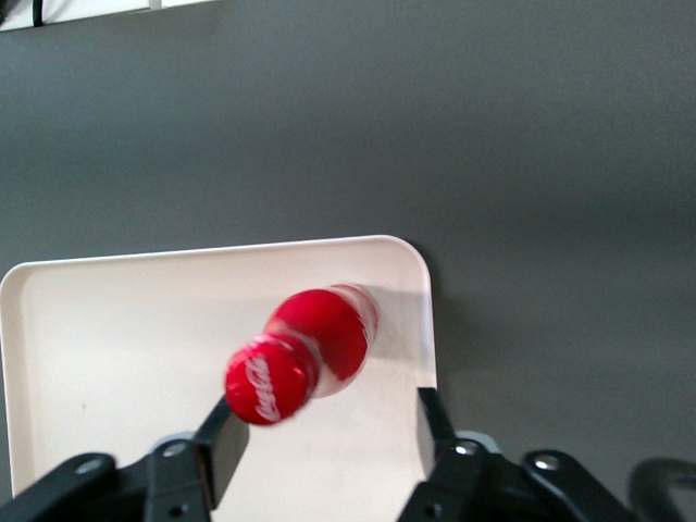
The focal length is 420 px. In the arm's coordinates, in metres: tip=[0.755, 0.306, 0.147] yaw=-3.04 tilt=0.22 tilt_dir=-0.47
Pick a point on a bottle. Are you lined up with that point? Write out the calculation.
Bottle: pixel (308, 353)
Where the gripper would land: (339, 387)
Gap right in the image ≈ 0.002 m
Gap up in the image ≈ 0.026 m
Image right, in the arm's axes = (cos(yaw), sin(yaw)) = (cos(-3.04), sin(-3.04)) = (-0.995, -0.101)
Image up, in the arm's axes = (-sin(yaw), cos(yaw)) = (0.101, -0.995)
Move = gap right × image right + gap up × image up = 0.002 × (-0.995, -0.101) + 0.026 × (0.101, -0.995) = (0.001, -0.026) m
New position = tip + move = (0.755, 0.306) + (0.001, -0.026) = (0.756, 0.280) m
Distance to move = √(0.001² + (-0.026)²) = 0.026 m
Lined up (within 0.02 m)? 0.026 ≥ 0.02, so no
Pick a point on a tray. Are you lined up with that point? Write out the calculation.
Tray: pixel (120, 343)
Where the gripper would land: (339, 387)
Gap right in the image ≈ -0.223 m
Gap up in the image ≈ -0.014 m, after correcting for the viewing angle (in raw pixels, the point is above the landing spot)
Image right, in the arm's axes = (cos(yaw), sin(yaw)) = (cos(-3.04), sin(-3.04)) = (-0.995, -0.101)
Image up, in the arm's axes = (-sin(yaw), cos(yaw)) = (0.101, -0.995)
Move = gap right × image right + gap up × image up = -0.223 × (-0.995, -0.101) + (-0.014) × (0.101, -0.995) = (0.220, 0.036) m
New position = tip + move = (0.755, 0.306) + (0.220, 0.036) = (0.975, 0.342) m
Distance to move = √(0.220² + 0.036²) = 0.223 m
Lined up (within 0.02 m)? 0.223 ≥ 0.02, so no
